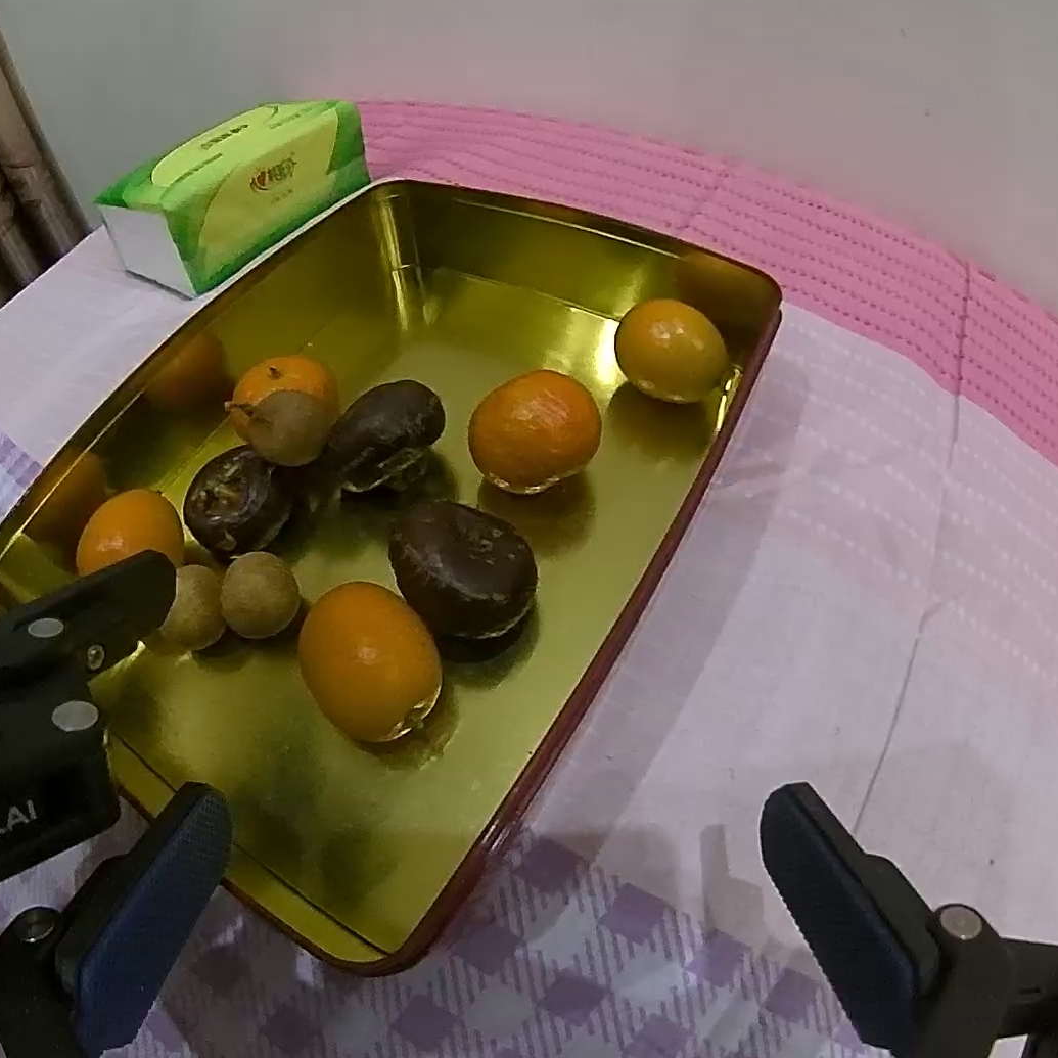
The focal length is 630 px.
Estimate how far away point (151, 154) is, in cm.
58.7
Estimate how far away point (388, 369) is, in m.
0.236
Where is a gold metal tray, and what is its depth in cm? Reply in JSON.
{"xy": [602, 251], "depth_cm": 21.6}
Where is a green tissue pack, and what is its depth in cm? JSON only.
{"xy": [239, 185], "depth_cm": 25.3}
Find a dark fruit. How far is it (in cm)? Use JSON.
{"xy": [463, 570], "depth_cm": 15.7}
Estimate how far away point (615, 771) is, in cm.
16.2
